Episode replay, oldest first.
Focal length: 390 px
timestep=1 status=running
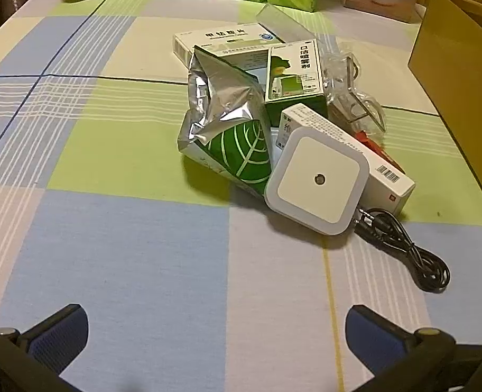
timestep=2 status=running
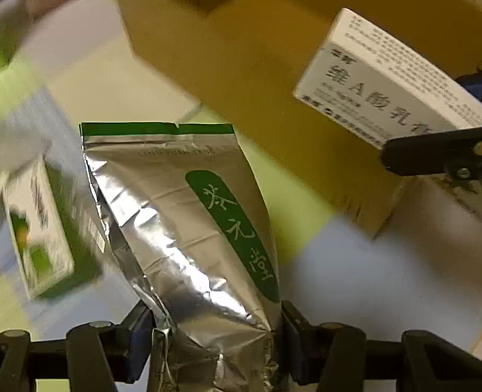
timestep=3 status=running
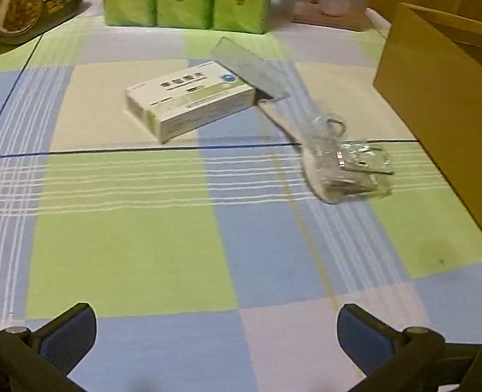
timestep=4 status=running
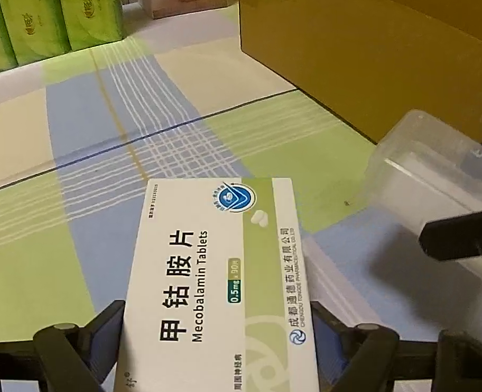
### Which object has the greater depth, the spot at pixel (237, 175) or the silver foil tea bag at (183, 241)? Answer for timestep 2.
The spot at pixel (237, 175)

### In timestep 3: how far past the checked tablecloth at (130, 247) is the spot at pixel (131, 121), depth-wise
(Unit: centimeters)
9.6 centimeters

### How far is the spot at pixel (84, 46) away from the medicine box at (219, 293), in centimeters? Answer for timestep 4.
48.2 centimeters

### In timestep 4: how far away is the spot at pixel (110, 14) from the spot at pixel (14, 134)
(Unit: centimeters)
24.4 centimeters

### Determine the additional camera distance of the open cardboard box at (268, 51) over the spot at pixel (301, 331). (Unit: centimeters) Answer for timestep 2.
14.0 centimeters

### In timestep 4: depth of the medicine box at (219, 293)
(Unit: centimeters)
12.9 centimeters

